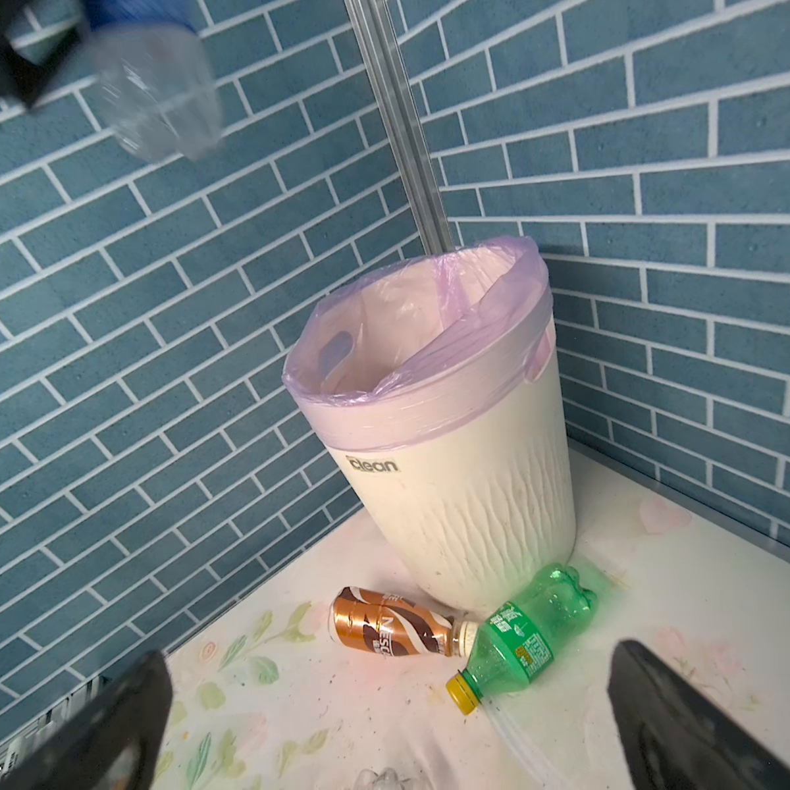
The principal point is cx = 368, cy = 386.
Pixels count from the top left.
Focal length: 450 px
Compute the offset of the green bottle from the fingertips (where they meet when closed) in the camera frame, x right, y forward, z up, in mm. (143, 318, -129)
